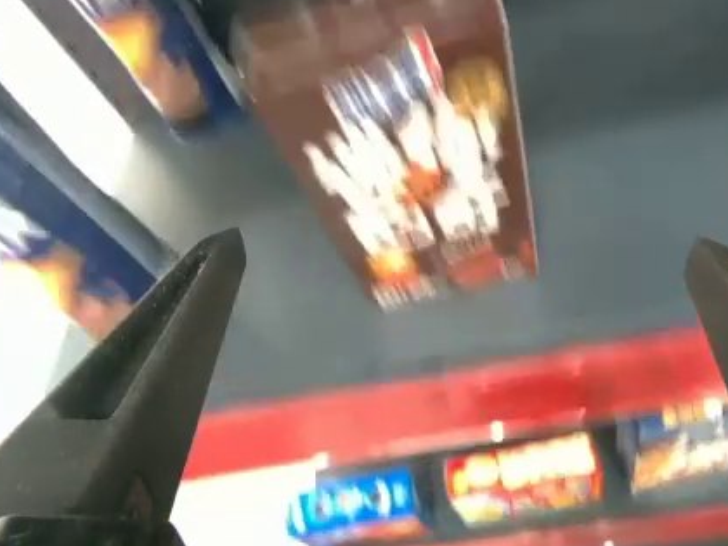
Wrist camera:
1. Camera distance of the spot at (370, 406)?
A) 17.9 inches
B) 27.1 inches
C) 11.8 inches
C
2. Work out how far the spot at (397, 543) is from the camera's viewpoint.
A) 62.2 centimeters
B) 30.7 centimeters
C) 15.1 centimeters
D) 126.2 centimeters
A
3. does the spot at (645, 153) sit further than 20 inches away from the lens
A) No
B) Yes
A
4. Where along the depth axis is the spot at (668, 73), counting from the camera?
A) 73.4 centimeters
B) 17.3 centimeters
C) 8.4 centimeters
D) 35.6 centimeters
D
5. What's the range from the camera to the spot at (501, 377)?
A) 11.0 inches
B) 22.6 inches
A
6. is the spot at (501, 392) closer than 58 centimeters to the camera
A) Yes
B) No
A
